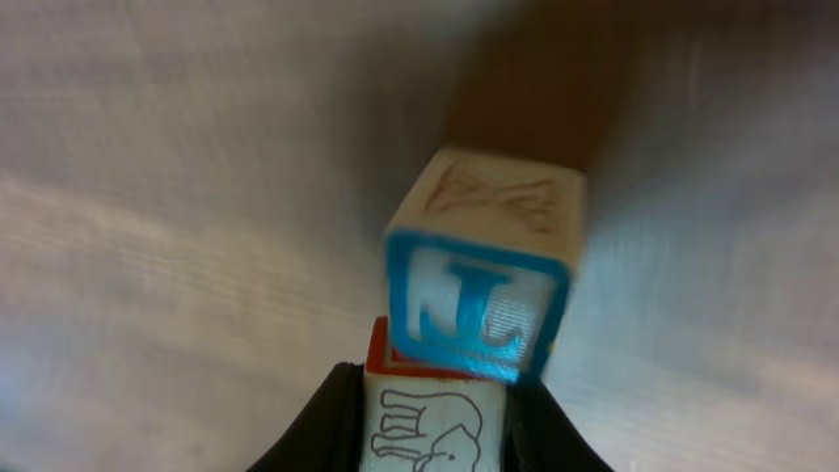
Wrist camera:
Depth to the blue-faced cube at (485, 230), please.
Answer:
Somewhere near 7 cm.
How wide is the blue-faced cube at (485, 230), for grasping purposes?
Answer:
I'd put it at 3 cm.
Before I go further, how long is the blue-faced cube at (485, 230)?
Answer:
I'd guess 4 cm.
